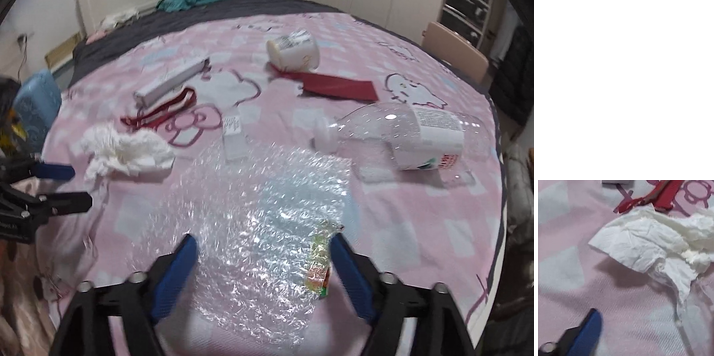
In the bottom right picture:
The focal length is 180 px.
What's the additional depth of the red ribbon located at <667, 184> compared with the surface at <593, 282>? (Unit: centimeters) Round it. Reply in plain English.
With the surface at <593, 282> set to zero depth, the red ribbon located at <667, 184> sits at 4 centimeters.
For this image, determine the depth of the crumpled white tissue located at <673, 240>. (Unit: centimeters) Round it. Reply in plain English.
From the lens, the crumpled white tissue located at <673, 240> is about 12 centimeters away.
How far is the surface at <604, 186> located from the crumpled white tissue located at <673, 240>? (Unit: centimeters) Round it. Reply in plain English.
The estimated distance from the crumpled white tissue located at <673, 240> to the surface at <604, 186> is 9 centimeters.
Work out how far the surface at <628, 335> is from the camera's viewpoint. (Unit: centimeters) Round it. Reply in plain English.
In camera coordinates, the surface at <628, 335> has a depth of 11 centimeters.
